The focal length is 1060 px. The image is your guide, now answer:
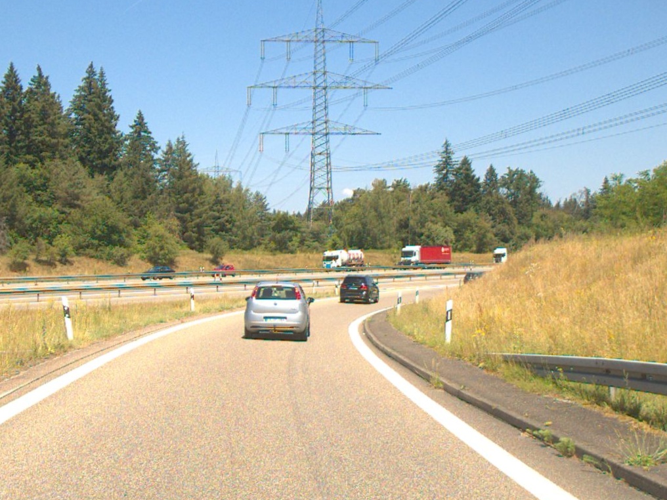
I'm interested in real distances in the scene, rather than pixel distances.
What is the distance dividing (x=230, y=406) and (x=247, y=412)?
0.56 metres

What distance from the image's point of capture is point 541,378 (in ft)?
48.7

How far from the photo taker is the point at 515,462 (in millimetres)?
9898

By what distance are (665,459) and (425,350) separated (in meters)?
13.4

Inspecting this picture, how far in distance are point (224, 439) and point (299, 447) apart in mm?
857

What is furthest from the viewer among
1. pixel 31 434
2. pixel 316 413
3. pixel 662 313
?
pixel 662 313

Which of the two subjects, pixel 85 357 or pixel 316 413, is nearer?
pixel 316 413

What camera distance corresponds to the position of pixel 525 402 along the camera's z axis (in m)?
13.3

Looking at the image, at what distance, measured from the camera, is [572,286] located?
27362 mm

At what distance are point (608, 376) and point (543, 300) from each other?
47.3 feet

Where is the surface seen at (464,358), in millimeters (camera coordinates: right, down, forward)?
(2414, 1929, 19884)

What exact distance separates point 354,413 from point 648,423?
340cm

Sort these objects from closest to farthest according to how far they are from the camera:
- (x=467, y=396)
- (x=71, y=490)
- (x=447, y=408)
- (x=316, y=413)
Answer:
(x=71, y=490), (x=316, y=413), (x=447, y=408), (x=467, y=396)

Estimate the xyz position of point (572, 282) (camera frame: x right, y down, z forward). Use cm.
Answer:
(601, 79, 2731)

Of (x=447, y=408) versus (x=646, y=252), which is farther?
(x=646, y=252)

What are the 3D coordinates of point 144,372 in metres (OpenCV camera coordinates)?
(-3.08, 1.91, 17.12)

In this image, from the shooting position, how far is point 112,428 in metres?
10.8

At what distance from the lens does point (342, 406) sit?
13.4 m

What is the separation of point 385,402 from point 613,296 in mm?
9910

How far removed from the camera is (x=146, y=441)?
33.1 ft

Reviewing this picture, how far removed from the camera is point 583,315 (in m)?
22.2

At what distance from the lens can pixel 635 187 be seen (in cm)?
5747
